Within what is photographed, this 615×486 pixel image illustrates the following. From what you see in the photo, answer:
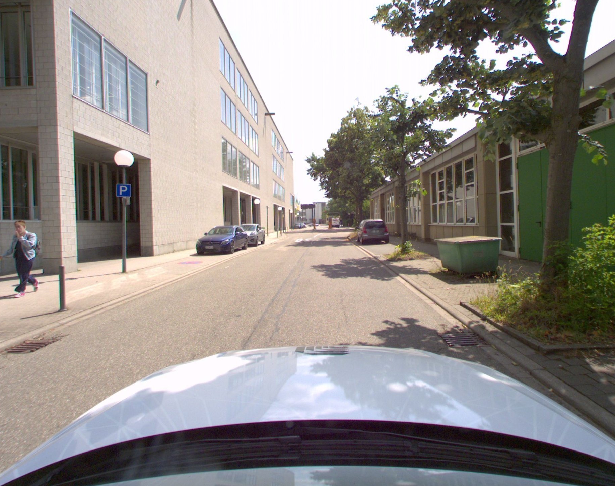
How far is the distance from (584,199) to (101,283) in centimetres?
1287

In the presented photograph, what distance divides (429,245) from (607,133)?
10.3 m

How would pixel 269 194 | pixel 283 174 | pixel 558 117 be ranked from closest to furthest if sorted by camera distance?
pixel 558 117, pixel 269 194, pixel 283 174

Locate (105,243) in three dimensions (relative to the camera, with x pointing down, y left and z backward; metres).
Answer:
(0.01, 10.16, -16.72)

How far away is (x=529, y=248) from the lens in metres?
10.3

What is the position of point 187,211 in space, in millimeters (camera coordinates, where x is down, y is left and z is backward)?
(-1962, 7400, -20219)

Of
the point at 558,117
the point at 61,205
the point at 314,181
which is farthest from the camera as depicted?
the point at 314,181

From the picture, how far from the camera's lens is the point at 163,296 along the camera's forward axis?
756 cm

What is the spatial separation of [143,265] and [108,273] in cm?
207

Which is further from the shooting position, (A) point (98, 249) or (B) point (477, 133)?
(A) point (98, 249)

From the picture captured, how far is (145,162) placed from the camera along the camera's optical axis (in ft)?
52.5

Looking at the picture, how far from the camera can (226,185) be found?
28.4 metres

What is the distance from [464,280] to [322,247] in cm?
1248

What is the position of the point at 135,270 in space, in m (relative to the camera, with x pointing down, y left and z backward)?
(0.91, 6.02, -11.65)

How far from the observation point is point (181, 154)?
19409 millimetres

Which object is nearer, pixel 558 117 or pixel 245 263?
pixel 558 117

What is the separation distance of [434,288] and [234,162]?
92.7 ft

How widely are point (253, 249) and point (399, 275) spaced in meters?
12.6

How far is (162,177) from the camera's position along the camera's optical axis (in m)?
17.1

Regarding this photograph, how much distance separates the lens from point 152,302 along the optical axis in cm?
699

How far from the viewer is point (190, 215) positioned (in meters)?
20.6

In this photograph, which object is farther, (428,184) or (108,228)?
(428,184)

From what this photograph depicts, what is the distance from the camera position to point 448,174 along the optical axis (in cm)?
1968
